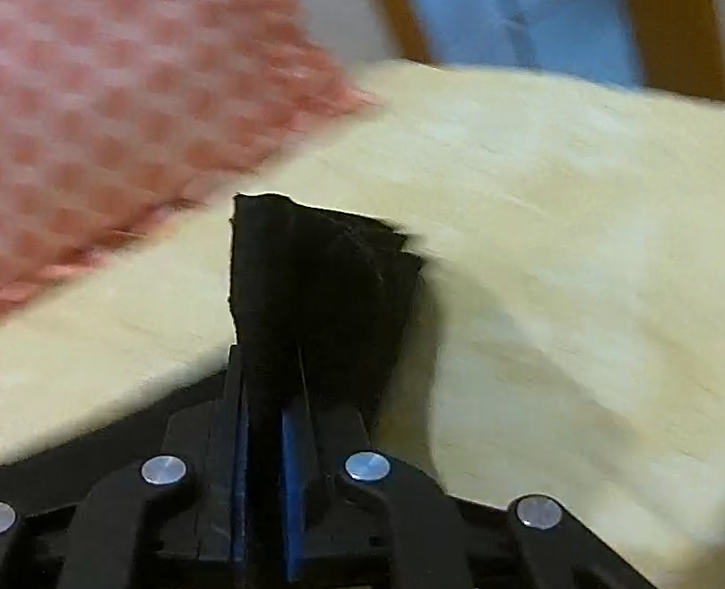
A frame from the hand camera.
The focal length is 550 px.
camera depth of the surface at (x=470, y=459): 18.1cm
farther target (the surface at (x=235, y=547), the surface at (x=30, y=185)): The surface at (x=30, y=185)
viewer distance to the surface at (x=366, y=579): 7.1cm
